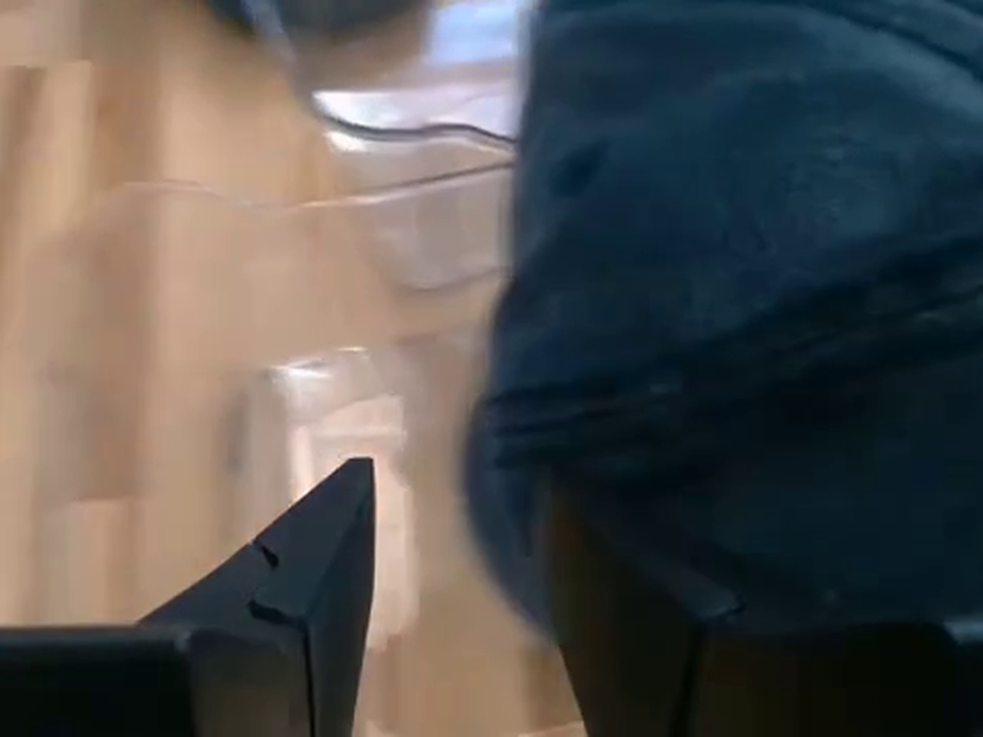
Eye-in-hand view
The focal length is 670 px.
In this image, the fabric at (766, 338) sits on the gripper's right.
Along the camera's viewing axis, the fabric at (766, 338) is 3 in out.
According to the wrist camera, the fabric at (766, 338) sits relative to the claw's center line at 1 in up.
